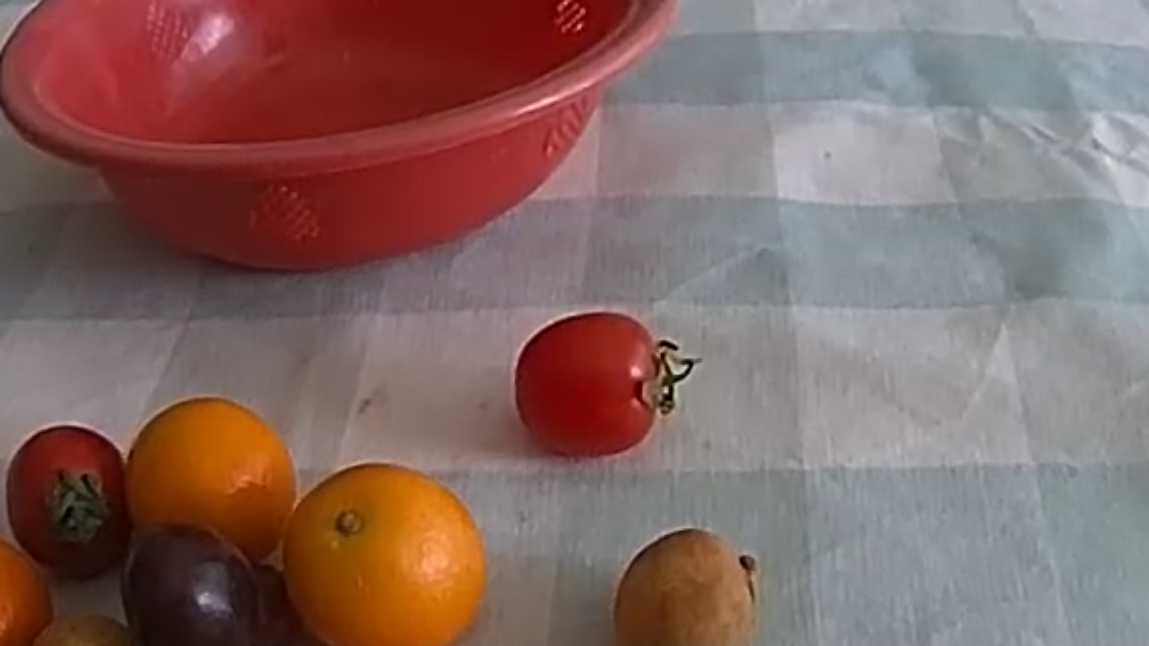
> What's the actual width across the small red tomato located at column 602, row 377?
Maybe 1.3 in.
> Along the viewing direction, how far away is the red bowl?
Its depth is about 16.3 in.
